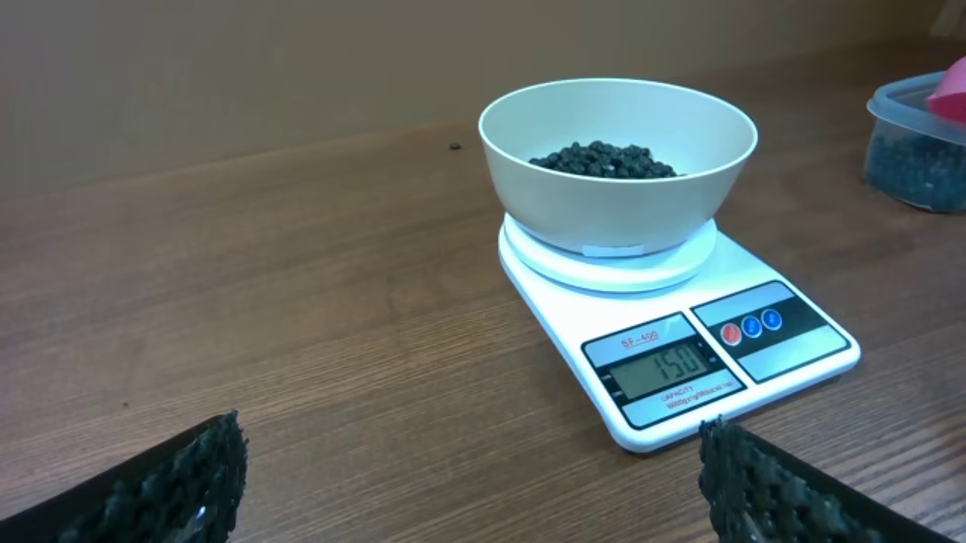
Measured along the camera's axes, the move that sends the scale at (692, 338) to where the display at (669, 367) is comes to 1.7 centimetres to the left, 1.4 centimetres down and 1.2 centimetres back.
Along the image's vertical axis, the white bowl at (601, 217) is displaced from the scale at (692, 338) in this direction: up.
